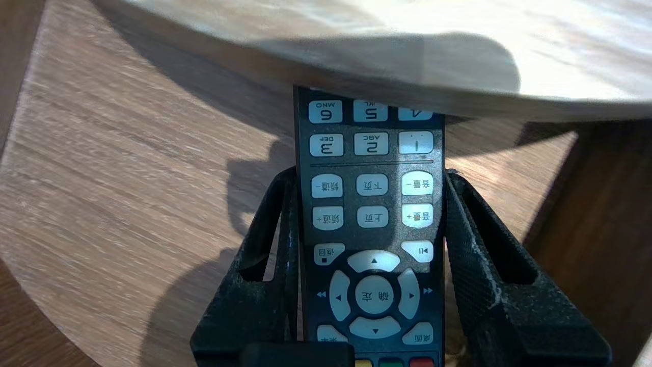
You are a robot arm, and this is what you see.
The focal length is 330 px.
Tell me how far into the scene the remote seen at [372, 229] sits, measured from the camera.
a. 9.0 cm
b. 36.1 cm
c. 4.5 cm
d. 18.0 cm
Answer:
a.
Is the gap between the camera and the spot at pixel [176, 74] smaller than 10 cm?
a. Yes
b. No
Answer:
b.
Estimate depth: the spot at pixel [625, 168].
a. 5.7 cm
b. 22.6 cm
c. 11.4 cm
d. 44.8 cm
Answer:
c.
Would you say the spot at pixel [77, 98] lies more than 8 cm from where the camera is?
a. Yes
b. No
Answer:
a.
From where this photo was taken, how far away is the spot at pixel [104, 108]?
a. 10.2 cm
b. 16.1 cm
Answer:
b.
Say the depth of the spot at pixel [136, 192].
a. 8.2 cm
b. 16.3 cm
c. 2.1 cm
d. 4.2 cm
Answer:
b.
